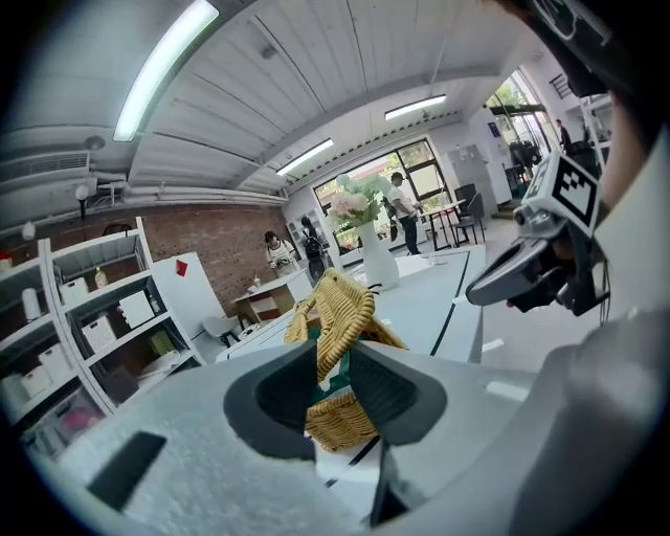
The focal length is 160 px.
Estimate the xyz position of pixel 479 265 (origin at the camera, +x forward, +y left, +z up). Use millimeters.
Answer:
(317, -364, -3)

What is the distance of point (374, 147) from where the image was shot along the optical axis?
11.397 ft

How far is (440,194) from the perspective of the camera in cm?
367.2

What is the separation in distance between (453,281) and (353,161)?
463.6 cm

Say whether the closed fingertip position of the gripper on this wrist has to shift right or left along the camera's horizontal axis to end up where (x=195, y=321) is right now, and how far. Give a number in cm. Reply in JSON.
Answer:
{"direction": "left", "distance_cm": 144.5}

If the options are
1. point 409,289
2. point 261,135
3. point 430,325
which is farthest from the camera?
point 261,135

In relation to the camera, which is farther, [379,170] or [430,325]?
[379,170]

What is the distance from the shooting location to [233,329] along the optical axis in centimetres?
151.1

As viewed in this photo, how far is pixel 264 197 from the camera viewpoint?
3327mm

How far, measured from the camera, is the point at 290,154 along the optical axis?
2.79 metres

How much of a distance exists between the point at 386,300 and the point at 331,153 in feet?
13.57

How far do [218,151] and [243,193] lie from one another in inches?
41.29

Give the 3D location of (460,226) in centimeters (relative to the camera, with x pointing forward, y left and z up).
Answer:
(207.5, -195.7, 58.9)

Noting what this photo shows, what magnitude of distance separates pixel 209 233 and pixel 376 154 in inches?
171.42

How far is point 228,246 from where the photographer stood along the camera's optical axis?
8.488ft

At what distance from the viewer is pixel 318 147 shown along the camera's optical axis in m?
2.35

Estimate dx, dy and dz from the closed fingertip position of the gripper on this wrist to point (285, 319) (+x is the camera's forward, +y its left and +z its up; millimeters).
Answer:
(449, 197, -156)

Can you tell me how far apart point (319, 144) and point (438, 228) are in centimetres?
319.8

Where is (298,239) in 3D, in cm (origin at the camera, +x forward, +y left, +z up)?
(448.9, 106.8, 72.5)

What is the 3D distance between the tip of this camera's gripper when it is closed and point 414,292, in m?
0.31

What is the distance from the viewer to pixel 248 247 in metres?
3.03

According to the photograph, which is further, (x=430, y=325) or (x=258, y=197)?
(x=258, y=197)

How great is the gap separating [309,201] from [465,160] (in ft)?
13.84

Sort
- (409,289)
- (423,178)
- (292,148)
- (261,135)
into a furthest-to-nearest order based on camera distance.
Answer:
(423,178), (292,148), (261,135), (409,289)

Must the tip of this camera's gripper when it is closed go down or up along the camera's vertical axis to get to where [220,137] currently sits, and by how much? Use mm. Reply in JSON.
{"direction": "up", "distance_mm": 1783}

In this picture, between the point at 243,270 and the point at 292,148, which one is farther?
the point at 243,270

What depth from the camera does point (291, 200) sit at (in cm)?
442.5
